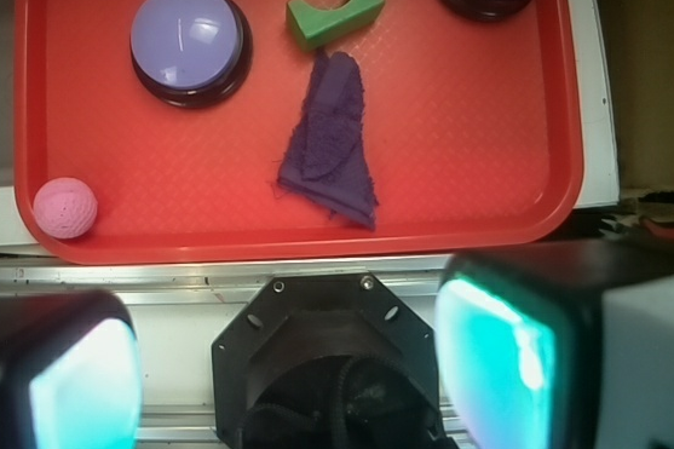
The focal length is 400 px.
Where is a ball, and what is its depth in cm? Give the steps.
Position in the image: (64, 208)
Opposite edges: (33, 204), (96, 213)
Span in the image = √((96 - 33)² + (213 - 204)²) = 64 px
Actual span ≈ 4.0 cm
Depth = focal length × actual span / span in the image = 400 × 4.0 / 64 = 25.0 cm
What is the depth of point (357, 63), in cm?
30.4
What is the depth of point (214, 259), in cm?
28.2
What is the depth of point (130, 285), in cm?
28.4
